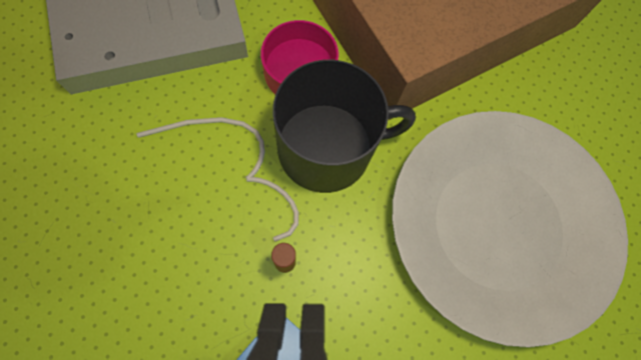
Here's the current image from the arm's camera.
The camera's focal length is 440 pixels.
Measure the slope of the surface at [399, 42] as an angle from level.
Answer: Approx. 0 degrees
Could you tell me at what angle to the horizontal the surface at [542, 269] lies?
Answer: Approx. 0 degrees
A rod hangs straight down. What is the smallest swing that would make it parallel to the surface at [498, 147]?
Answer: Approx. 64 degrees
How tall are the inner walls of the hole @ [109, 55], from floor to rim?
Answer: Approx. 10 millimeters
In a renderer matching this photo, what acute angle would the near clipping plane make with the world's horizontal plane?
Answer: Approx. 17 degrees
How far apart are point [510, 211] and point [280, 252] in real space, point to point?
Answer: Approx. 210 millimeters
